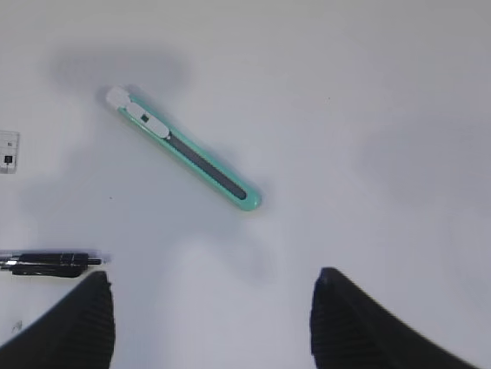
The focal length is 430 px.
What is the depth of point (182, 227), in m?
0.295
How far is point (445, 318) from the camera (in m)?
0.291
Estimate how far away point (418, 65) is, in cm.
31.2
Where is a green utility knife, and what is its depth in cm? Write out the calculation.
Location: (211, 170)
Opposite edges: (110, 90), (257, 206)
Apparent span = sqrt((257 - 110)^2 + (206 - 90)^2) = 187 px
Actual span ≈ 12.9 cm
Depth = focal length * actual span / apparent span = 430 * 12.9 / 187 = 29.7 cm
